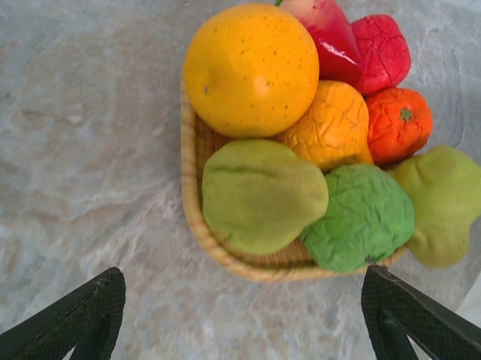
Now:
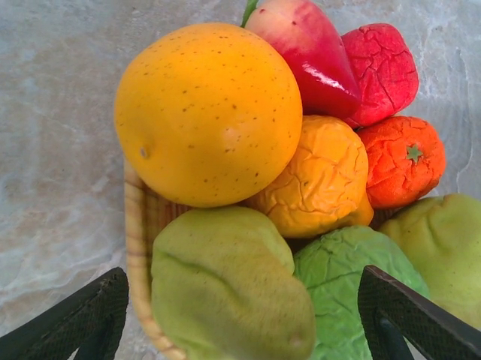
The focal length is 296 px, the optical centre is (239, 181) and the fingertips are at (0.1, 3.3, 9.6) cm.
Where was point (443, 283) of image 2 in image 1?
[426, 208]
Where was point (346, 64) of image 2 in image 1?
[352, 40]
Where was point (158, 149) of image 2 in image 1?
[219, 84]
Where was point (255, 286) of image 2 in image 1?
[288, 166]
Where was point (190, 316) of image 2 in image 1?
[236, 203]
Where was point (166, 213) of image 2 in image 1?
[210, 150]
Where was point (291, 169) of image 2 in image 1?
[310, 115]
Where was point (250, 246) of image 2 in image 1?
[281, 154]
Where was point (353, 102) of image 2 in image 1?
[357, 71]
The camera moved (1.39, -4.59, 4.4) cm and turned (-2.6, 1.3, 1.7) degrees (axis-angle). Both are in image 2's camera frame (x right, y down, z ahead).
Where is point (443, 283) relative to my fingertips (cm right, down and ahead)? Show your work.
Same point in image 1: (426, 208)
Lens distortion: small
With the camera's turn undone = (426, 208) rotated by (2.6, -1.3, -1.7) degrees = (417, 189)
Parallax in y = 189 - 283 = -94 px
Pixels from centre = 189 - 181 = 8 px
Depth = (focal length * move down - pixels from centre * move ahead) / parallax = (296 * (-4.59) - 8 * 4.4) / (-94) = (-1358.64 - 35.2) / (-94) = -1393.84 / (-94) = 14.8 cm
Right of the camera = (x - centre x) * depth / focal length = (443 - 239) * 14.8 / 296 = 10.2 cm
Down from the camera = (y - centre y) * depth / focal length = (283 - 181) * 14.8 / 296 = 5.1 cm
From the fingertips = (right, down, depth) - fingertips = (10.2, 5.1, 14.8) - (0.1, 3.3, 9.6) = (10.1, 1.8, 5.2) cm
Between the fingers? no
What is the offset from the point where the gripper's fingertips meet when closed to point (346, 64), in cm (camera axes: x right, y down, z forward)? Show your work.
Same point in image 1: (352, 40)
Lens distortion: small
With the camera's turn undone = (352, 40) rotated by (2.6, -1.3, -1.7) degrees = (342, 21)
Parallax in y = 21 - 64 = -43 px
Pixels from centre = 21 - 181 = -160 px
Depth = (focal length * move down - pixels from centre * move ahead) / parallax = (296 * (-4.59) - (-160) * 4.4) / (-43) = (-1358.64 - (-704)) / (-43) = -654.64 / (-43) = 15.2 cm
Right of the camera = (x - centre x) * depth / focal length = (346 - 239) * 15.2 / 296 = 5.5 cm
Down from the camera = (y - centre y) * depth / focal length = (64 - 181) * 15.2 / 296 = -6.0 cm
From the fingertips = (right, down, depth) - fingertips = (5.5, -6.0, 15.2) - (0.1, 3.3, 9.6) = (5.4, -9.3, 5.6) cm
Between the fingers? no
